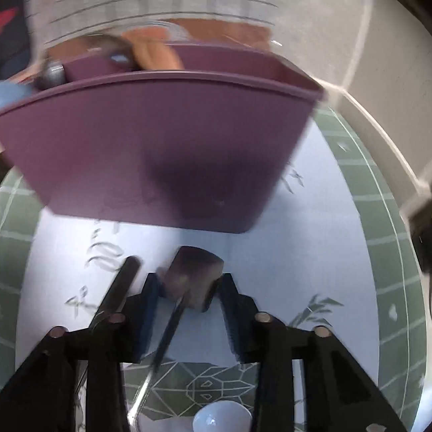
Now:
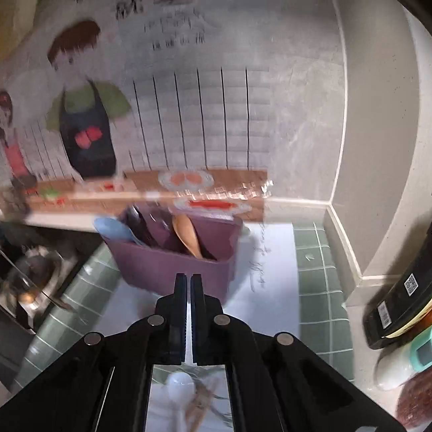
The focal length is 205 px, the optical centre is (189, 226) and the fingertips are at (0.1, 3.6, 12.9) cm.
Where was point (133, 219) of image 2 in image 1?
[51, 81]
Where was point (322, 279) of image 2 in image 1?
[369, 178]
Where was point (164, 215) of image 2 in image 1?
[118, 46]
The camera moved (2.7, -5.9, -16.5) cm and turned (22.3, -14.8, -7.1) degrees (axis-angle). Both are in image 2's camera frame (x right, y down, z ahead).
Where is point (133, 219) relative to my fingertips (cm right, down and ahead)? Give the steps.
Match in image 1: (51, 81)
Lens distortion: too large to triangulate
Depth by eye ≈ 32.2 cm
Right of the camera = (x - centre x) × depth / focal length = (133 - 189) × 32.2 / 205 = -8.8 cm
Down from the camera = (y - centre y) × depth / focal length = (219 - 226) × 32.2 / 205 = -1.1 cm
Offset = (right, down, depth) - fingertips = (-8.8, -1.1, 32.2) - (0.1, 3.6, 12.9) = (-8.9, -4.7, 19.3) cm
Between the fingers? no
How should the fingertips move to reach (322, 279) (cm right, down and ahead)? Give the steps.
Match in image 1: (369, 178)
Lens distortion: too large to triangulate
Depth by eye ≈ 27.2 cm
Right of the camera ≈ 21.5 cm
Down from the camera ≈ 8.6 cm
Offset = (right, down, depth) - fingertips = (21.5, 8.6, 27.2) - (0.1, 3.6, 12.9) = (21.4, 5.0, 14.3) cm
Between the fingers? no
